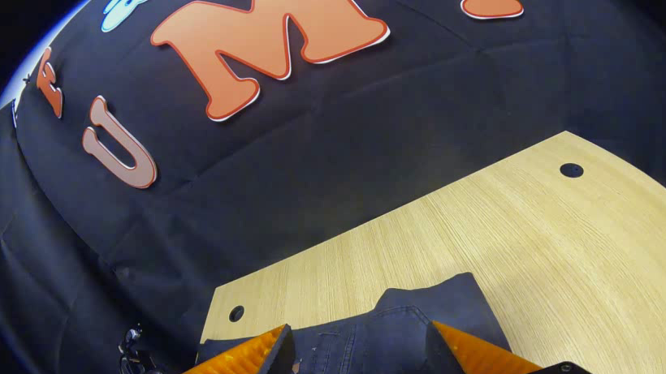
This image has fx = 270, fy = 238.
Between the jeans located at column 366, row 360 and pixel column 229, row 225, the distance is 496 mm.
Along the camera's viewing axis, the jeans located at column 366, row 360 are 270 mm out.
Measured from the camera, the closer of pixel column 261, row 111 and pixel column 516, row 237 is pixel column 516, row 237.
